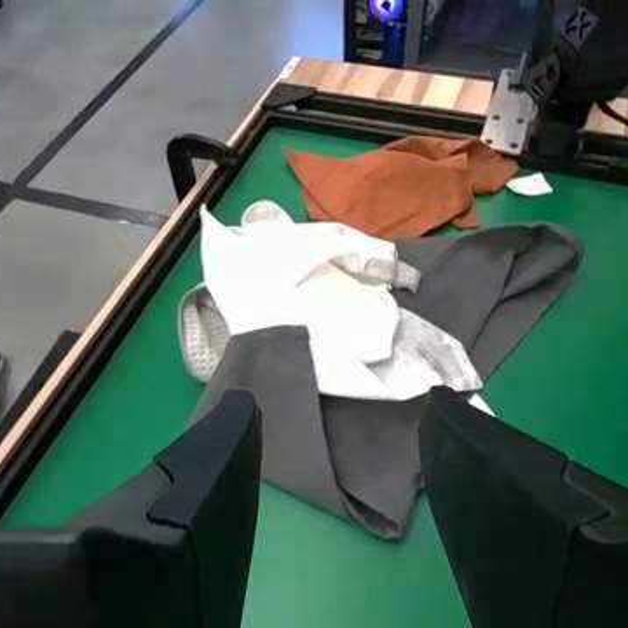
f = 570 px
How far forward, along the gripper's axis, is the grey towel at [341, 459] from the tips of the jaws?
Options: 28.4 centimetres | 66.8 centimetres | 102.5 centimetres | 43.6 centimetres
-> 28.4 centimetres
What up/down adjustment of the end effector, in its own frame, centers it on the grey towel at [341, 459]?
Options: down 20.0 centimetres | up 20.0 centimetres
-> down 20.0 centimetres
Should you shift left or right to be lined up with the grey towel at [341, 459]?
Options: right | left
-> right
